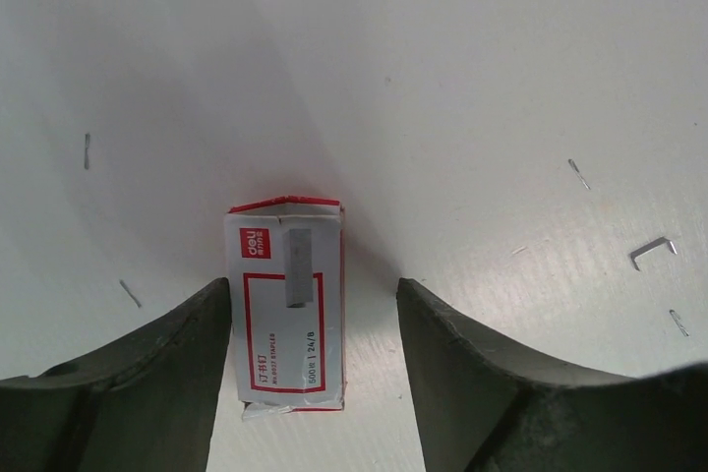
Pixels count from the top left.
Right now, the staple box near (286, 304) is 1.6 cm from the gripper tips.
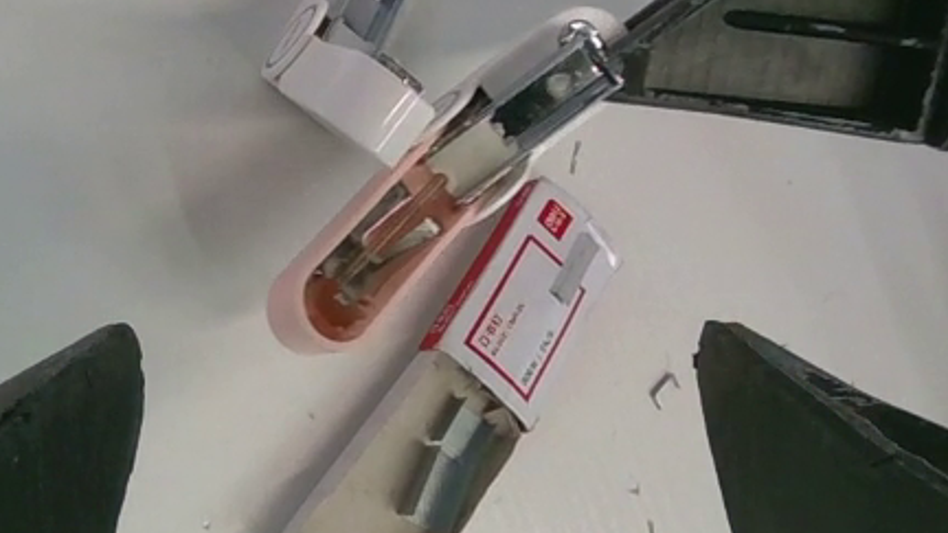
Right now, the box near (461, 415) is 11.8 cm from the gripper tips.
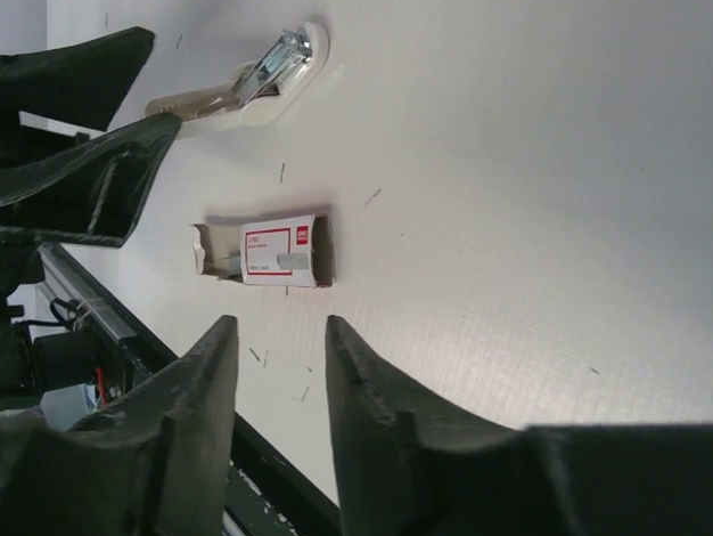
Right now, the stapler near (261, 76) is 17.7 cm from the gripper tips.
